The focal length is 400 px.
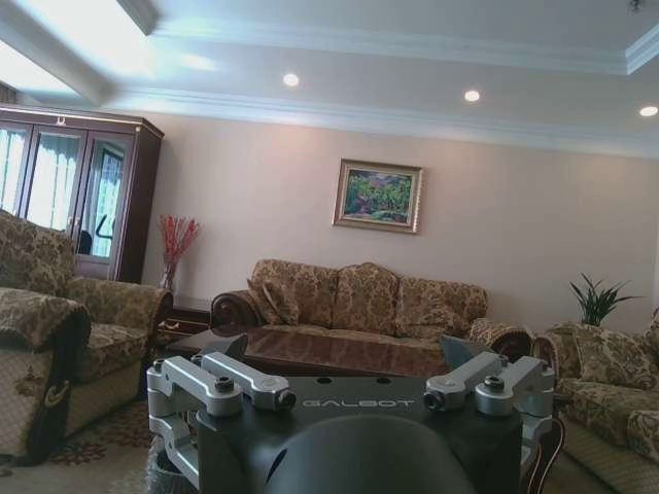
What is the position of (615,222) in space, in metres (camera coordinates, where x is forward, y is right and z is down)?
(3.724, 2.711, -0.252)

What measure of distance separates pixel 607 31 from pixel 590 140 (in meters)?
1.434

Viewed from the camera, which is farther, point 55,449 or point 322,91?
point 322,91

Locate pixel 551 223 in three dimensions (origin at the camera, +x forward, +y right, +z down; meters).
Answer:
(3.754, 2.126, -0.244)

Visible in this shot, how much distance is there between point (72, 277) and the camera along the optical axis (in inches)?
98.48

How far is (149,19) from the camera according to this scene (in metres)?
2.998

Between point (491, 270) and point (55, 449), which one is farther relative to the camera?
point (491, 270)

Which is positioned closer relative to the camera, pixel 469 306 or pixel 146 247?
pixel 469 306

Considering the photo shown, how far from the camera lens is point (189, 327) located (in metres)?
3.036

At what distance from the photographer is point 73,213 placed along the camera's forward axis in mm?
3608

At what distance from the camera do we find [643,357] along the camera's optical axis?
228.4 centimetres

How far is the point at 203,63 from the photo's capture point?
3428mm

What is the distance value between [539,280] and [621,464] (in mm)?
2091

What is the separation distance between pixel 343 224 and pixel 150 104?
231.0 centimetres

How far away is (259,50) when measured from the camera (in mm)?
3144

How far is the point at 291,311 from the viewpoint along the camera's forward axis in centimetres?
310.6

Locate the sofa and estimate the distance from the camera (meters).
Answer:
(360,298), 3.497 meters

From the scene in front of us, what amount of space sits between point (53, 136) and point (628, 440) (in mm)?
4662
